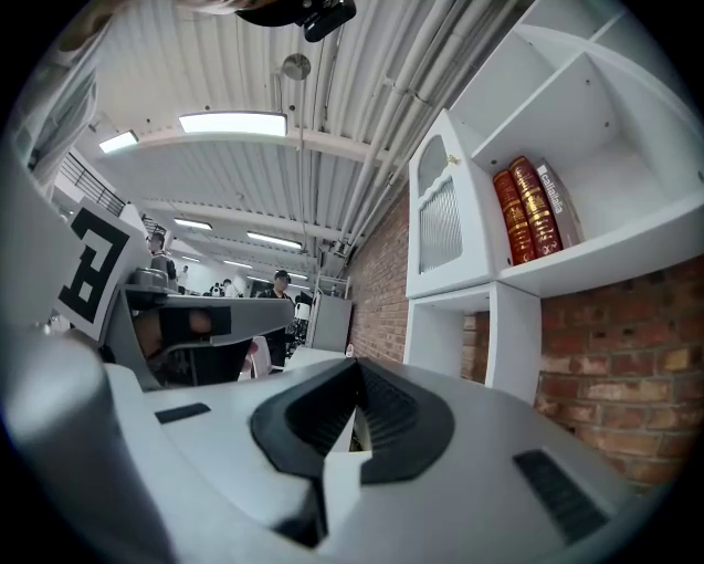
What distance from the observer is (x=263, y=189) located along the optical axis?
2.383 m

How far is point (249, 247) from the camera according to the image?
4132 millimetres

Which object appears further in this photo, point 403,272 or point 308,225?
point 308,225

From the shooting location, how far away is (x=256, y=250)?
416.5cm

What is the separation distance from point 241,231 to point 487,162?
462.4cm

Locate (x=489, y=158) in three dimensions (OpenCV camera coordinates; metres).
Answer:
(0.341, -0.306, 0.282)

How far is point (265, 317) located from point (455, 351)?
58.5 cm

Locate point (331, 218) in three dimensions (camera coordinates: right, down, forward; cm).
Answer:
(-40.1, -120.3, 302.7)

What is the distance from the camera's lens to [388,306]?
141.7cm

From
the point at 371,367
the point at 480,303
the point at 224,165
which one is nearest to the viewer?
the point at 371,367

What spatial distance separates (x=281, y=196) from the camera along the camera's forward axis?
99.61 inches

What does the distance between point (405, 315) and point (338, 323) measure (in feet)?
5.141

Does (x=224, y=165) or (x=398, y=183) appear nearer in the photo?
(x=398, y=183)

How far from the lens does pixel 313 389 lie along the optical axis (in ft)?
0.227

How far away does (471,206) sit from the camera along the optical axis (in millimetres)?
291

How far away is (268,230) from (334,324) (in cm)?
268.9

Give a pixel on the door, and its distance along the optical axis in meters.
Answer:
(441, 227), 0.402 meters

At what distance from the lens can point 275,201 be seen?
2695mm
